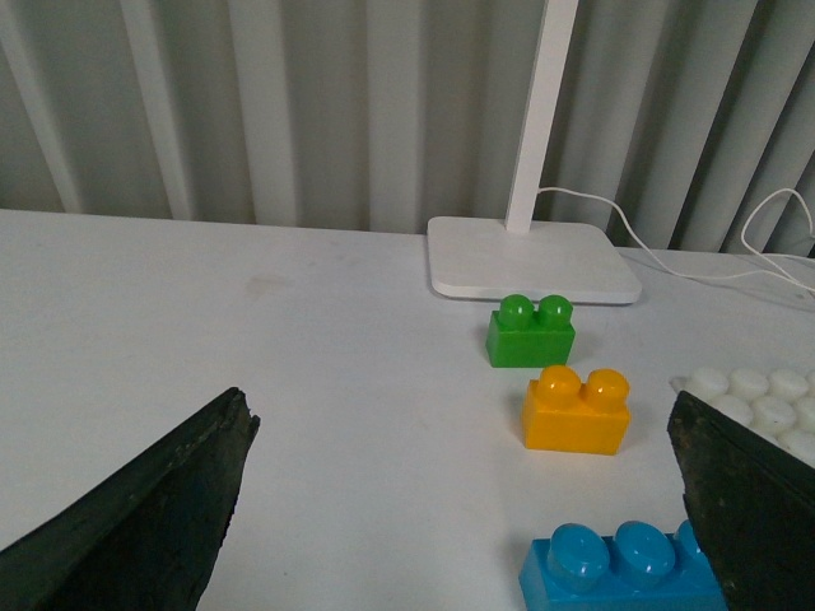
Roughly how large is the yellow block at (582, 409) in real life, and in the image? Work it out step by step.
Physical size ≈ 6.8 cm
Edge pixels: (524, 405), (629, 413)
Apparent size = √((629 − 524)² + (413 − 405)²) = 105 px
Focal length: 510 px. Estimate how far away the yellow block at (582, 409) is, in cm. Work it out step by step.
Distance = focal length × physical size / apparent size = 510 × 6.8 / 105 = 33.0 cm
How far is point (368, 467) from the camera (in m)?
0.335
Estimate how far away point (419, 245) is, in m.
0.626
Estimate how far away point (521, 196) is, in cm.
58.2
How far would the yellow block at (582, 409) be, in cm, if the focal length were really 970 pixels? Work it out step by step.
Distance = focal length × physical size / apparent size = 970 × 6.8 / 105 = 62.8 cm
